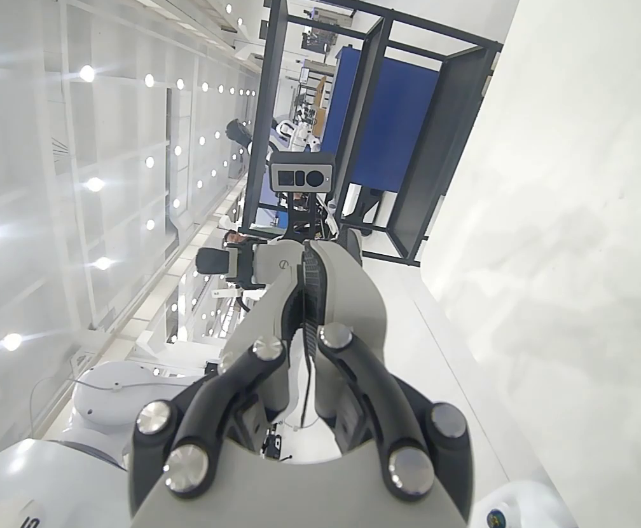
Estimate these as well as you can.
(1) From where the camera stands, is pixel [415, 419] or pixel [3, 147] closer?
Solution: Pixel [415, 419]
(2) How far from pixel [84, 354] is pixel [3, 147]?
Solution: About 3092 mm
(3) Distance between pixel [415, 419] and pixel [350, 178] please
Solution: About 1187 mm
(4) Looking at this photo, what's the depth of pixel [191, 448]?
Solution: About 60 mm
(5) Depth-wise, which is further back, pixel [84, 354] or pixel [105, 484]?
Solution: Pixel [84, 354]
